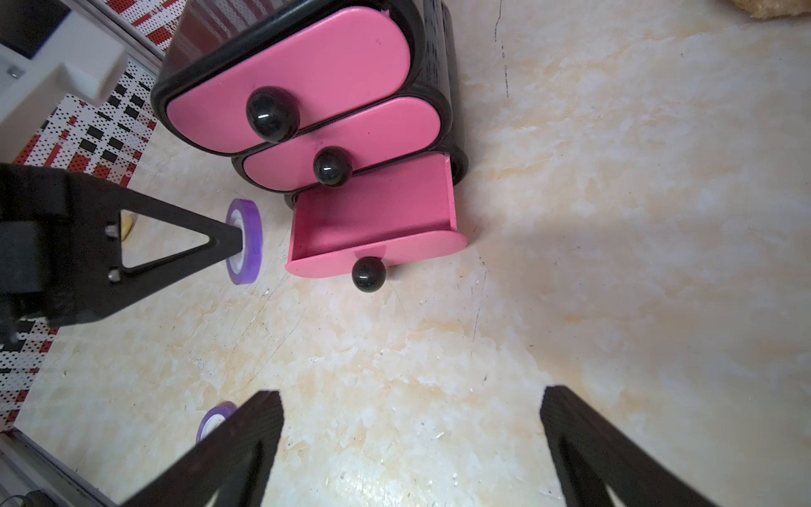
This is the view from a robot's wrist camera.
Q1. tool tip to the glossy black knob at (271, 110), in tool frame
Tell me briefly.
A1. Move the gripper 0.085 m to the left, 0.081 m up and 0.127 m forward.

Q2. Is the purple tape roll at (243, 265) leftward or rightward of the gripper? Tell me briefly.
A2. It's left for the purple tape roll at (243, 265).

Q3. What's the remaining forward stroke to the purple tape roll at (243, 265)? Tell me briefly.
A3. 0.107 m forward.

